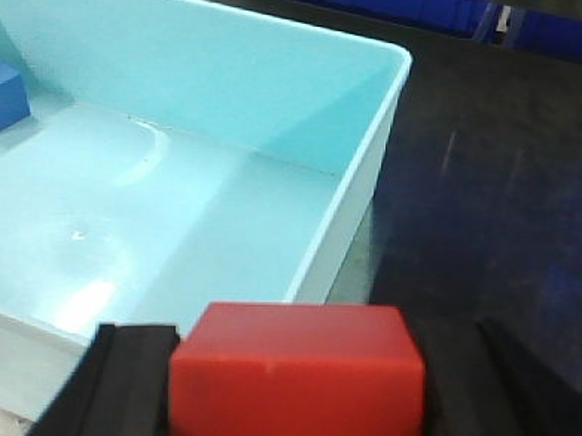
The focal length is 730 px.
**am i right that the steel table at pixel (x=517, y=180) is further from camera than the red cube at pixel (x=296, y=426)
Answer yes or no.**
yes

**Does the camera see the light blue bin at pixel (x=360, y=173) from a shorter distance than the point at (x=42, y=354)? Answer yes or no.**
no

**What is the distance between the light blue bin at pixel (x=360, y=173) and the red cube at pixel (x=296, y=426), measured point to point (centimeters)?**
It's about 26.5 centimeters.

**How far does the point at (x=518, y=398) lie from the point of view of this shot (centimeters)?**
Its depth is about 9.0 centimeters.

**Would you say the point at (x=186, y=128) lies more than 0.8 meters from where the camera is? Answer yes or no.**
no

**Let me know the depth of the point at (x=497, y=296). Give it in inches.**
Looks like 16.4 inches.

